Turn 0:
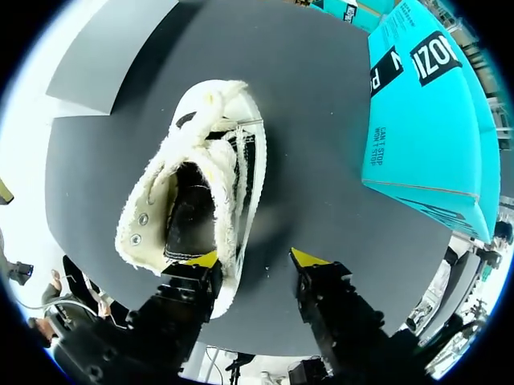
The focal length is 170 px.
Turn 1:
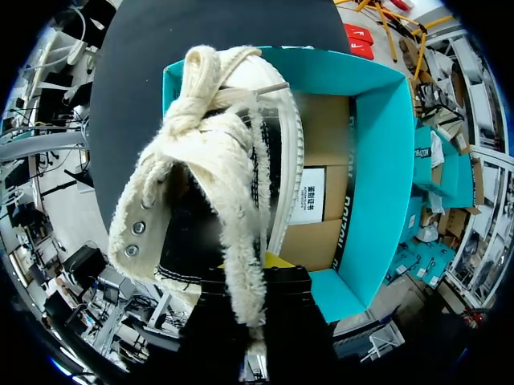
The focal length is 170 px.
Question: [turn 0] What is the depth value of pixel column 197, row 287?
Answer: About 6.7 centimetres

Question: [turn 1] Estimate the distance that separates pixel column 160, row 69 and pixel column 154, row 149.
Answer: About 33.0 centimetres

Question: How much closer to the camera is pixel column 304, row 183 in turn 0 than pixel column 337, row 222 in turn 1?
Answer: 14.0 centimetres

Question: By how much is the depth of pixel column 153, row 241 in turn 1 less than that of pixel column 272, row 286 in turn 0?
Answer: 11.0 centimetres

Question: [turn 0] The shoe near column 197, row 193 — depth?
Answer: About 12.5 centimetres

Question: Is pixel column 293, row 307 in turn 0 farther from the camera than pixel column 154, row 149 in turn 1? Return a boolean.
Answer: True

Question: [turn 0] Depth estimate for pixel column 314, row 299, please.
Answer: About 6.5 centimetres

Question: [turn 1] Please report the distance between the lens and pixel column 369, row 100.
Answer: About 19.9 centimetres

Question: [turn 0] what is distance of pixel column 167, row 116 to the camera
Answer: About 17.6 centimetres

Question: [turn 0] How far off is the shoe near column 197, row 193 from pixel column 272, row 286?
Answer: About 16.0 centimetres

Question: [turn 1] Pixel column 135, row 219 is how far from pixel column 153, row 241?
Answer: About 2.3 centimetres

